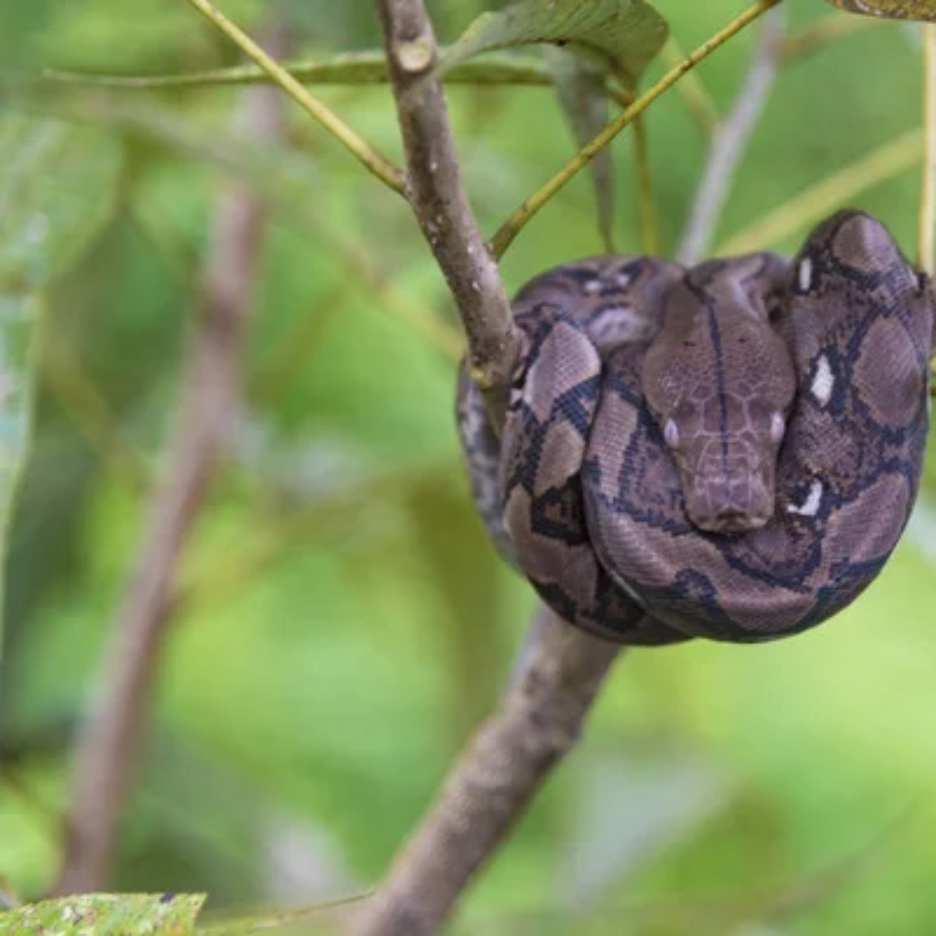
estimated width of the bare branch located at (167, 530): 0.7 in
